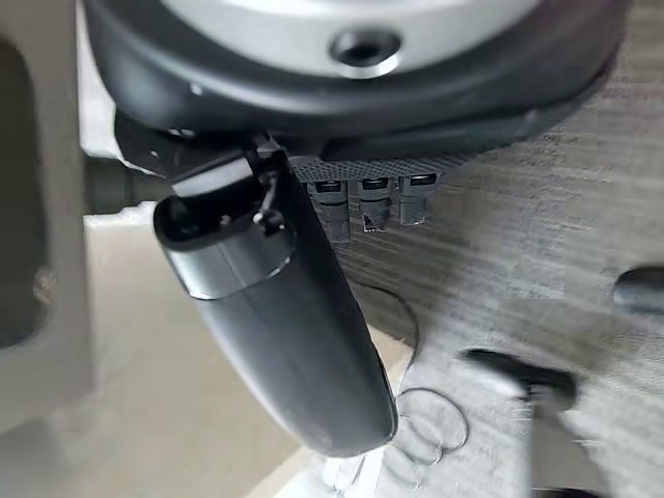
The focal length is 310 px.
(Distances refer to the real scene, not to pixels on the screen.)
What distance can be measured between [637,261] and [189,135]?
26.04 inches

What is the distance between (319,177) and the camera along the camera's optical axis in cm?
7.9

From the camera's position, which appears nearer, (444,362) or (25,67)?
(25,67)

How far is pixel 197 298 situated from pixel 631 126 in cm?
64.9

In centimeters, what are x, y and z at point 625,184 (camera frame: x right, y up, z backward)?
(45.5, 11.3, -47.1)

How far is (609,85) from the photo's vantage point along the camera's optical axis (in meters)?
0.46

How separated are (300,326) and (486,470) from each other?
0.84m

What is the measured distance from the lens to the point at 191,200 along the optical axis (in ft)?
0.20

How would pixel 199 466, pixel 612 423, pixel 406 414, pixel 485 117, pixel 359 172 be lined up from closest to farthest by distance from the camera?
1. pixel 485 117
2. pixel 359 172
3. pixel 199 466
4. pixel 612 423
5. pixel 406 414

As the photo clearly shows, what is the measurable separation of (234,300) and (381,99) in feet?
0.15

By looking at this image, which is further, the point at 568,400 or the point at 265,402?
the point at 568,400

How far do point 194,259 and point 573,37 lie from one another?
0.224 ft

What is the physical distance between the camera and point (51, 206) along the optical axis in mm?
206

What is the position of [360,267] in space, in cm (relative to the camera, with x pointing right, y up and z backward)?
(8.0, -2.3, -79.6)

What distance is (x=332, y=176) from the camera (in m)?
0.08

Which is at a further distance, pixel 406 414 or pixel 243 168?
pixel 406 414

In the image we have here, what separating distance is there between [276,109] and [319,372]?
55mm

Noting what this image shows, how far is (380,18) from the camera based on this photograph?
4.0cm

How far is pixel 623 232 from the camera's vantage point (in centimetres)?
48.3

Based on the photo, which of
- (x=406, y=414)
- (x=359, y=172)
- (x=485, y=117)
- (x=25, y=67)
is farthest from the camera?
(x=406, y=414)

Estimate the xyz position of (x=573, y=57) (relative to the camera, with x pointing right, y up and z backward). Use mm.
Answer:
(36, 29, -45)

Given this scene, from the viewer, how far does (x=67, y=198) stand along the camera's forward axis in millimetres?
215

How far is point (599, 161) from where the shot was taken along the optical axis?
485mm
